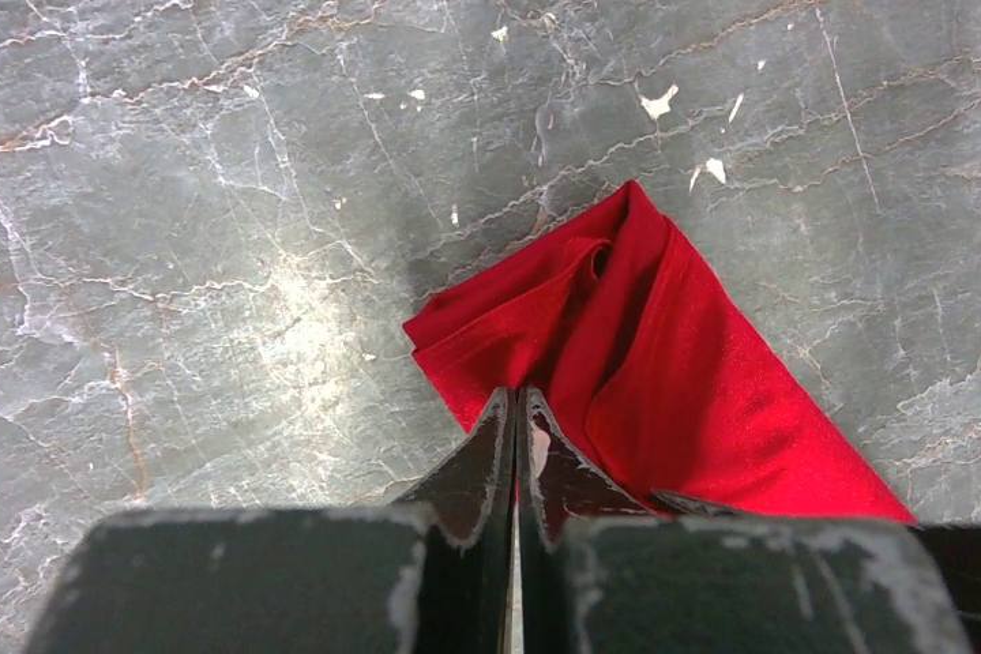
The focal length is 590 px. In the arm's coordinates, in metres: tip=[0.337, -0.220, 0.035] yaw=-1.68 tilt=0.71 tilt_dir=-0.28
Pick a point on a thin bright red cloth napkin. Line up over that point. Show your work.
Thin bright red cloth napkin: pixel (601, 319)
Where the gripper would land: (505, 377)
Offset right in the picture ≈ 0.024 m
Offset up in the picture ≈ 0.019 m
Picture right, in the arm's axes = (cos(yaw), sin(yaw)) = (cos(-1.68), sin(-1.68)) = (-0.109, -0.994)
Picture up, in the arm's axes = (-sin(yaw), cos(yaw)) = (0.994, -0.109)
Move = offset right × picture right + offset up × picture up = 0.024 × (-0.109, -0.994) + 0.019 × (0.994, -0.109) = (0.016, -0.026) m
Goal = tip + move = (0.337, -0.220) + (0.016, -0.026) = (0.353, -0.246) m
Length of the move = √(0.016² + (-0.026)²) = 0.031 m
Lined up before the move (within 0.02 m)? 0.031 ≥ 0.02, so no
